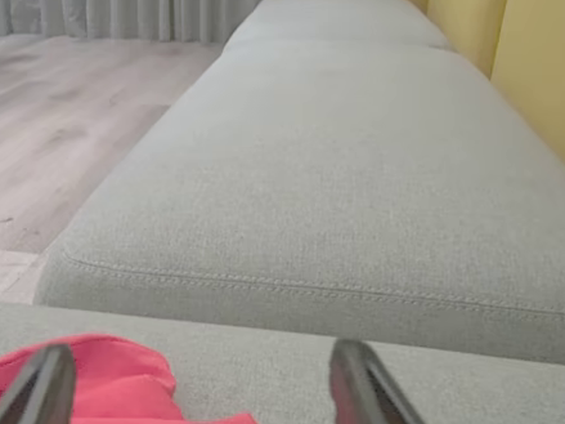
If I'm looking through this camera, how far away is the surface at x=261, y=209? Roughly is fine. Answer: approx. 596 mm
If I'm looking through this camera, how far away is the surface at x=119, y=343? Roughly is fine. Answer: approx. 297 mm
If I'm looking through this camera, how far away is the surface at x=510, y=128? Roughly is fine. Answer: approx. 904 mm
